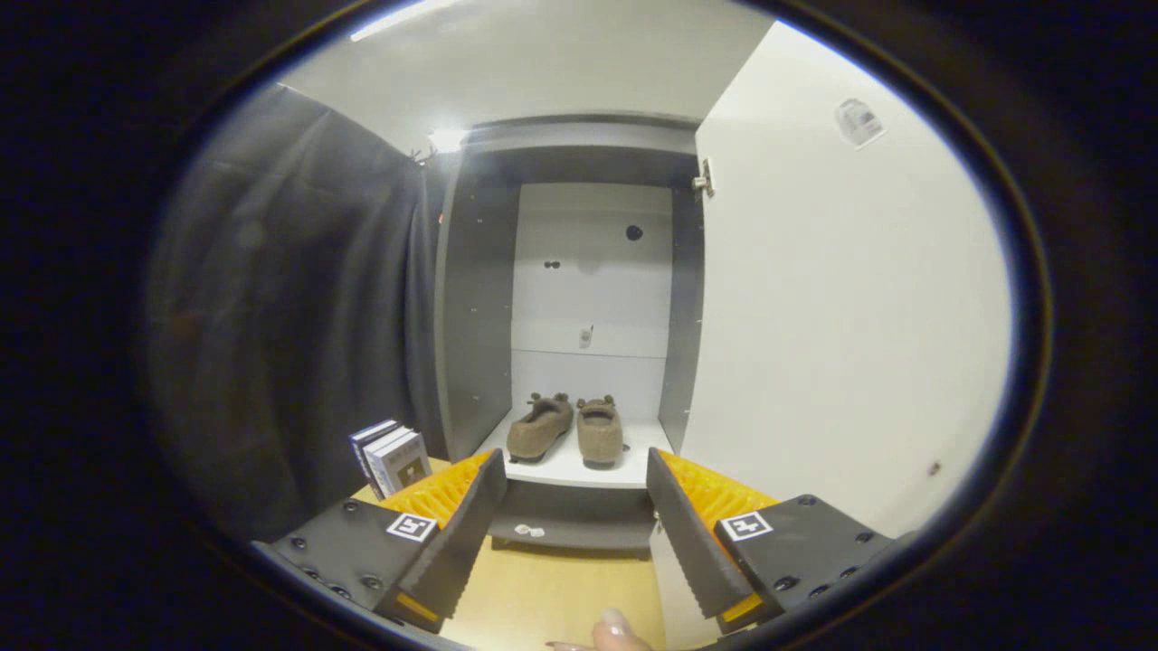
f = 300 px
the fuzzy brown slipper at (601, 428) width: 6.7 cm
